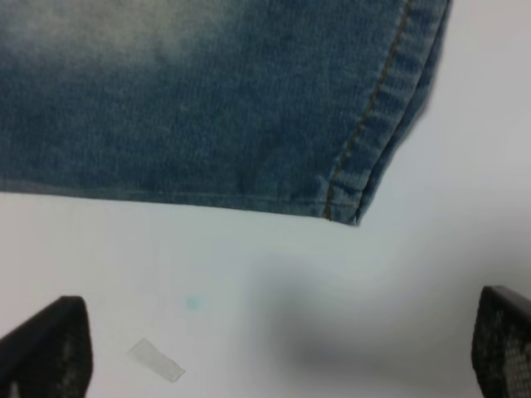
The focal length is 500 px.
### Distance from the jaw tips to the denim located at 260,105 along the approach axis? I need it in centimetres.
12.4 cm

